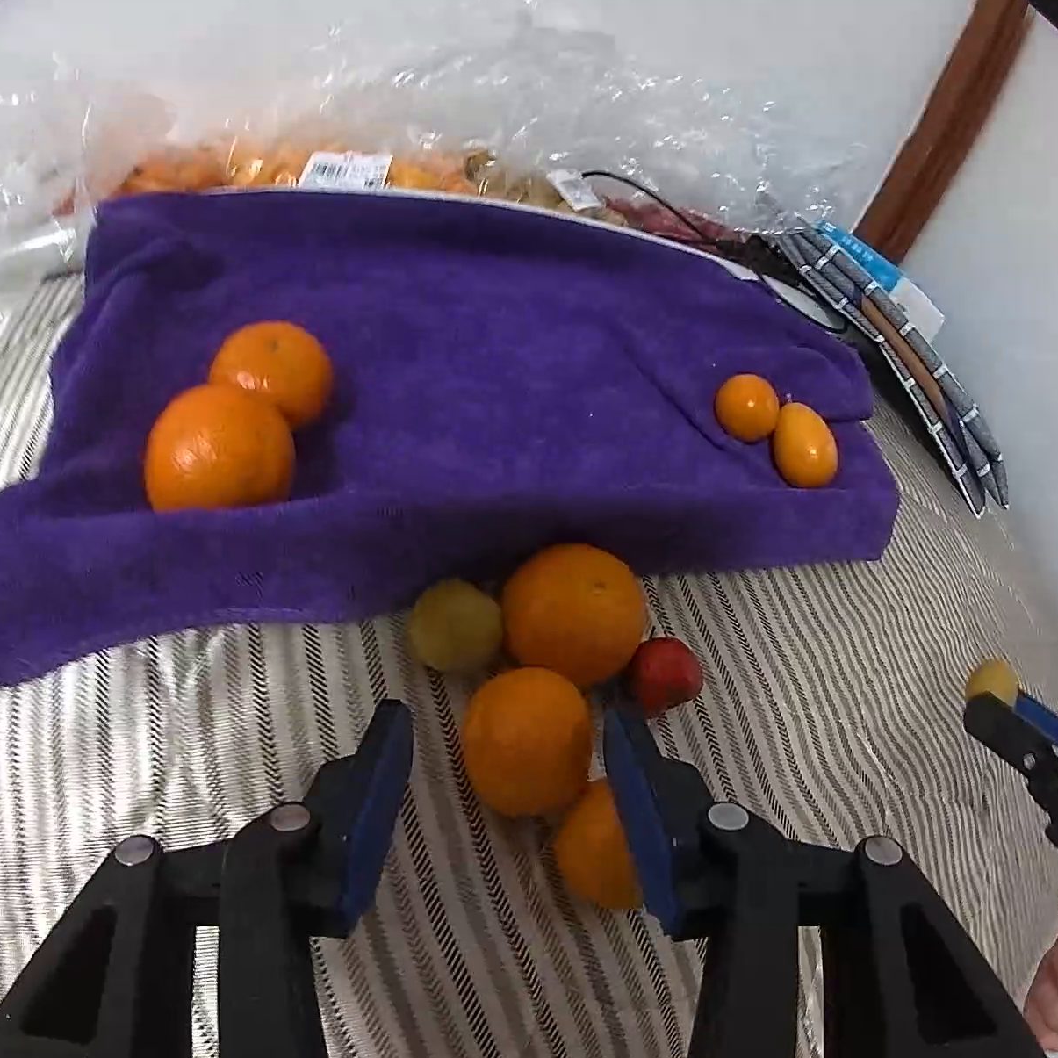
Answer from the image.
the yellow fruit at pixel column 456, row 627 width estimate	24 mm.
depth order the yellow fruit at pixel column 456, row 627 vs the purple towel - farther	The purple towel.
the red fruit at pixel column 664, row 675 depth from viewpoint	141 mm.
